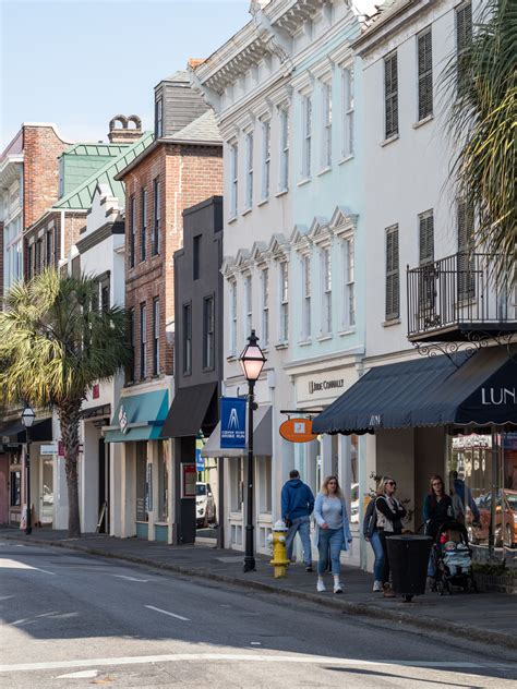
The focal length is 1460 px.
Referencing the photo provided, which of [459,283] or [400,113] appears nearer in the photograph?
[459,283]

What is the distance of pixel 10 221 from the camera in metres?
66.9

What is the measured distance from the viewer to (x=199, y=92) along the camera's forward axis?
38.0 metres

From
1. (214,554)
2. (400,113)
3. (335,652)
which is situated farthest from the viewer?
(214,554)

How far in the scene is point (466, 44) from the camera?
54.1 feet

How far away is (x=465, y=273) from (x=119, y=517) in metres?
26.5

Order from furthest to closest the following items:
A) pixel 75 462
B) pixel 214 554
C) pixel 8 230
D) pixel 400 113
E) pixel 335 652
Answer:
pixel 8 230 > pixel 75 462 > pixel 214 554 > pixel 400 113 > pixel 335 652

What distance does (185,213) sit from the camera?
39188mm

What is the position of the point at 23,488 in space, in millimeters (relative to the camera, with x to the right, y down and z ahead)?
(-9562, 5879, 59219)

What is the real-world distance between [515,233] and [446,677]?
495 centimetres

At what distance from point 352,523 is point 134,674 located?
15.6 m

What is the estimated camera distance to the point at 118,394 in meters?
46.1

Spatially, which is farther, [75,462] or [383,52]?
[75,462]

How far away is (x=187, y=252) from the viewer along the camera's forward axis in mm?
39000

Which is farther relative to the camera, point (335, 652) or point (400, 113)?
point (400, 113)

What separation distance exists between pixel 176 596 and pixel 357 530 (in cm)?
645

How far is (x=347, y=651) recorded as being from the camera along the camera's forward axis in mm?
14930

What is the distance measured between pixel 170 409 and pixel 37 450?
20982 millimetres

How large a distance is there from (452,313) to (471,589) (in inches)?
161

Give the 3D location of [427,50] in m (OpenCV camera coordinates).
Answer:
(2.85, -4.98, 24.64)

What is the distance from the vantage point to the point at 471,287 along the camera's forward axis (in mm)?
21891

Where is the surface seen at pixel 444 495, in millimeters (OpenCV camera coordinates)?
(2791, 2267, 21844)

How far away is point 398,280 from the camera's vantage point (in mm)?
25453
